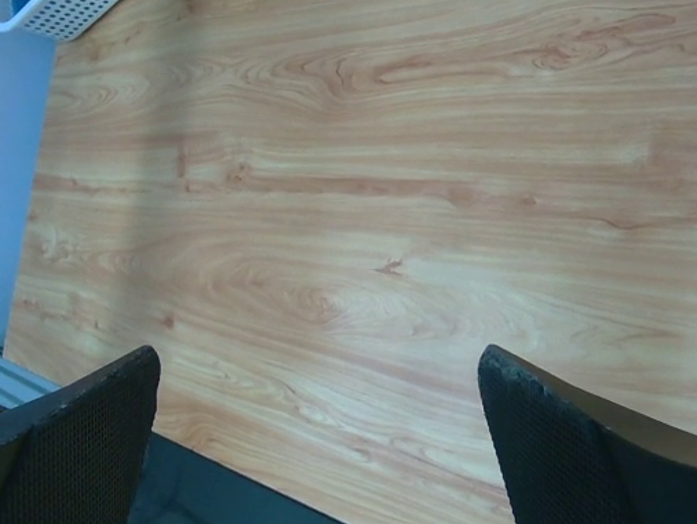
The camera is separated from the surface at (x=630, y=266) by 32.9 cm.
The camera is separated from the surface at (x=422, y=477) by 38.0 cm.
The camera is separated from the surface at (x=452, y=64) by 41.1 cm.
